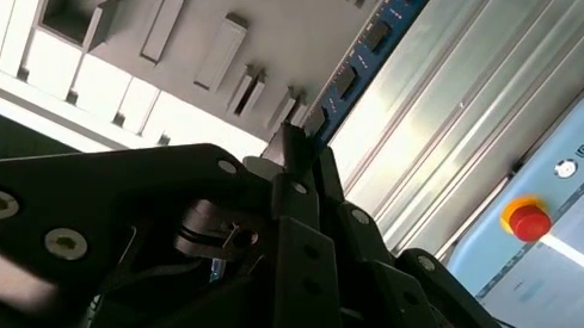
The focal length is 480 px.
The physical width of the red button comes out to 3 cm.
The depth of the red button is 37 cm.
